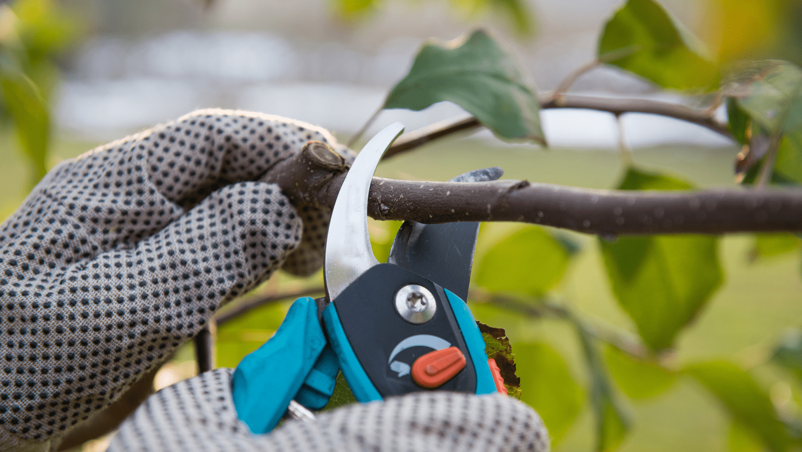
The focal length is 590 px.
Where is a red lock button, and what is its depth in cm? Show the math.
Location: (437, 367)
Edges: (412, 379), (463, 355)
Apparent size = √((463 - 412)² + (379 - 355)²) = 56 px
True size ≈ 1.7 cm
Distance = focal length · true size / apparent size = 590 · 1.7 / 56 = 17.9 cm
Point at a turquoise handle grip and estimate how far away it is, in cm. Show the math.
Location: (280, 369)
Edges: (245, 422), (316, 305)
Apparent size = √((316 - 245)² + (422 - 305)²) = 137 px
True size ≈ 4.0 cm
Distance = focal length · true size / apparent size = 590 · 4.0 / 137 = 17.2 cm
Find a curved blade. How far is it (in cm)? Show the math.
Location: (354, 217)
Edges: (331, 299), (387, 126)
Apparent size = √((387 - 331)² + (299 - 126)²) = 182 px
True size ≈ 5.8 cm
Distance = focal length · true size / apparent size = 590 · 5.8 / 182 = 18.8 cm
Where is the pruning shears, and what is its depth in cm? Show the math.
Location: (374, 315)
Edges: (260, 431), (499, 169)
Apparent size = √((499 - 260)² + (431 - 169)²) = 355 px
True size ≈ 10.9 cm
Distance = focal length · true size / apparent size = 590 · 10.9 / 355 = 18.1 cm
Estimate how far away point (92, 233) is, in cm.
21.9
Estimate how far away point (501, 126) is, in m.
0.249
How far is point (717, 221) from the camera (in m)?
0.142
